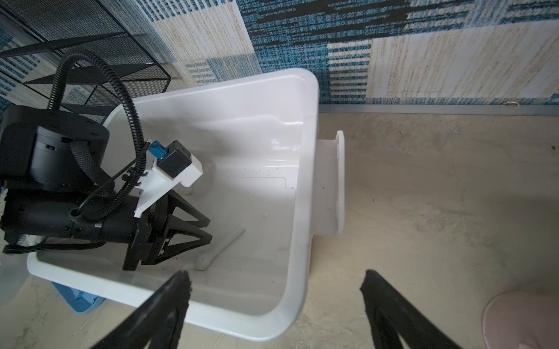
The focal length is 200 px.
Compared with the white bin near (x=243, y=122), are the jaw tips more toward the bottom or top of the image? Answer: bottom
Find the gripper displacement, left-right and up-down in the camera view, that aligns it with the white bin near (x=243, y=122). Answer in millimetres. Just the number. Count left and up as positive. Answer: (45, 17)
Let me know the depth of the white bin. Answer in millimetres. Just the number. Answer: 292
